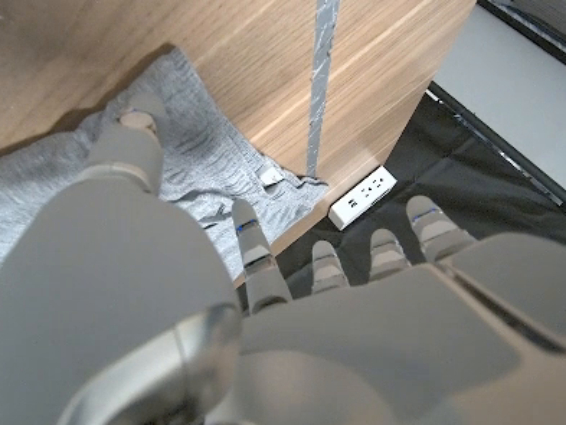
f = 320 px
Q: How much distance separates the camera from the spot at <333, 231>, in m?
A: 0.756 metres.
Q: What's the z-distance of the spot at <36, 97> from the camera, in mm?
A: 122 millimetres.
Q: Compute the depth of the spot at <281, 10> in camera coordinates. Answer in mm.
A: 188 millimetres.
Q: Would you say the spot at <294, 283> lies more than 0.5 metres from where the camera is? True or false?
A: True.
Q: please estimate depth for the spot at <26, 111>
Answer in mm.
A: 124 millimetres.
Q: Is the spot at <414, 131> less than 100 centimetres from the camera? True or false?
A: True.
